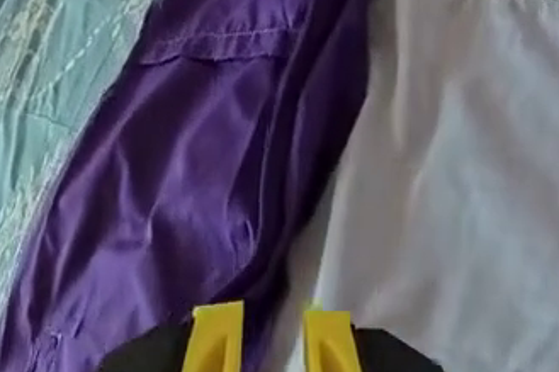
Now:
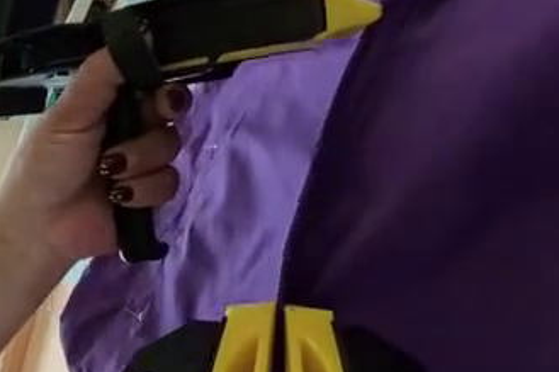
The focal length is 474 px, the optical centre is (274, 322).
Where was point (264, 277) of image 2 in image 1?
out of view
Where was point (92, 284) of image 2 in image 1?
out of view
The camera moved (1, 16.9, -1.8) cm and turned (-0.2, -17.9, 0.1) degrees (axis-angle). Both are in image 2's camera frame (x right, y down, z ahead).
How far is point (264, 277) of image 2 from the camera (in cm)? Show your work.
Same point in image 1: out of view, so can't triangulate
Estimated depth ≈ 29.9 cm
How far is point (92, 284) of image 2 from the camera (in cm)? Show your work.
Same point in image 1: out of view, so can't triangulate
Estimated depth ≈ 42.4 cm
